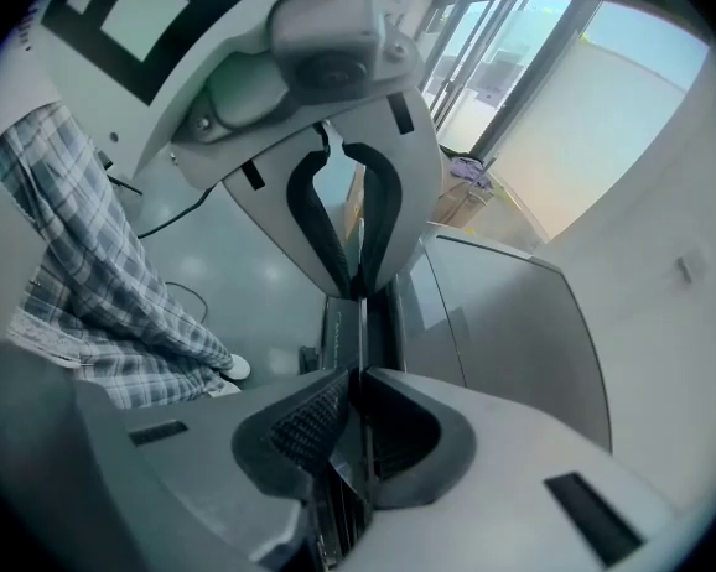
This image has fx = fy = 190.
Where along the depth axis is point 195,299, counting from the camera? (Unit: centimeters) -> 86.9 cm
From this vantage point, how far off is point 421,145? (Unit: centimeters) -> 7.1 cm
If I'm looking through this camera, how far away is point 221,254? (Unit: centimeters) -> 102.0 cm
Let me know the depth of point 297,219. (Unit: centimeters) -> 9.5 cm
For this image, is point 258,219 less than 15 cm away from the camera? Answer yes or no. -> Yes
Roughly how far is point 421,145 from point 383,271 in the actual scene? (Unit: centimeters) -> 7.7 cm
